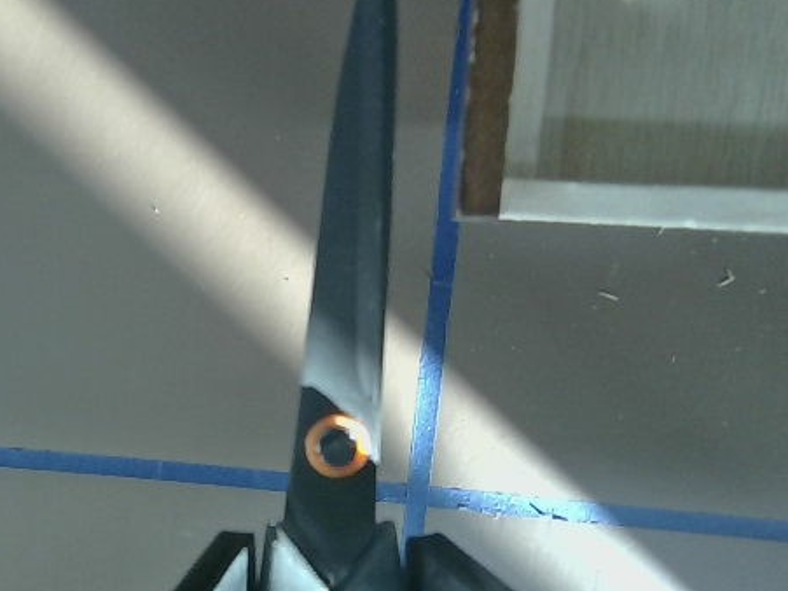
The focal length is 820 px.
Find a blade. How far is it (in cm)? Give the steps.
Pixel: (332, 521)
Endpoints: (316, 260), (386, 265)
Apparent size = sqrt((386 - 316)**2 + (265 - 260)**2) = 70 px
Actual size ~ 1.2 cm
Depth = focal length * actual size / apparent size = 820 * 1.2 / 70 = 14.1 cm
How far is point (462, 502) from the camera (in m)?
0.375
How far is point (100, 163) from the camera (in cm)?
35.7
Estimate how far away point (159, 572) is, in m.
0.391
